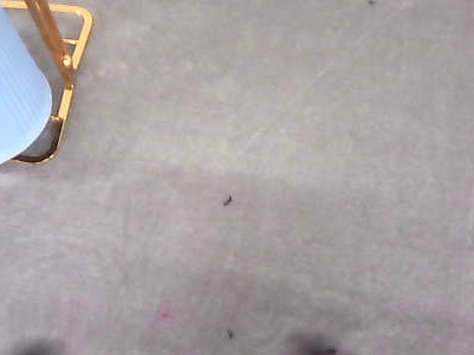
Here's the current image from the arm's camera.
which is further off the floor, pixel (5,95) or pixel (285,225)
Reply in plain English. It's pixel (5,95).
